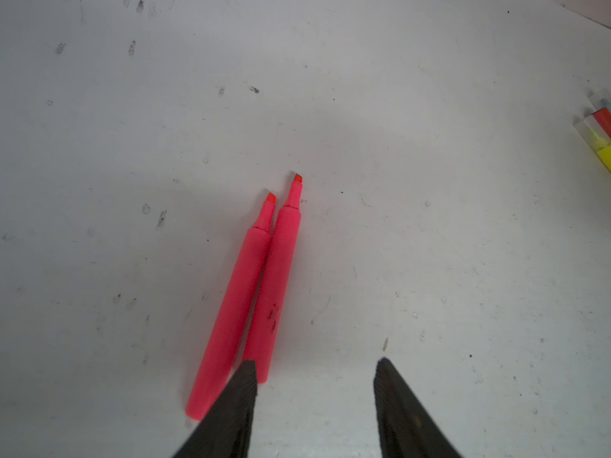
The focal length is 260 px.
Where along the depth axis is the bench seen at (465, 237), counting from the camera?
204 millimetres.
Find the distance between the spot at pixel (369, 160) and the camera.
201 millimetres.
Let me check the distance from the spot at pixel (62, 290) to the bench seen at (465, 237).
264 millimetres.
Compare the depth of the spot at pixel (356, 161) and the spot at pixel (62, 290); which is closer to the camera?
The spot at pixel (62, 290).
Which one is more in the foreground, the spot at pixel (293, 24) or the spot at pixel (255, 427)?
The spot at pixel (255, 427).
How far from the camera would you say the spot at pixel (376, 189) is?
196 millimetres.
